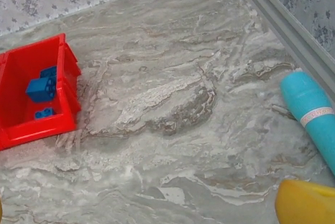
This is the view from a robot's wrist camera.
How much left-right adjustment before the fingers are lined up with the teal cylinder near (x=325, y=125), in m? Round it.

Right by 0.21 metres

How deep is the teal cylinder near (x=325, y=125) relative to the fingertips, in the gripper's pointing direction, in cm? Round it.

19 centimetres

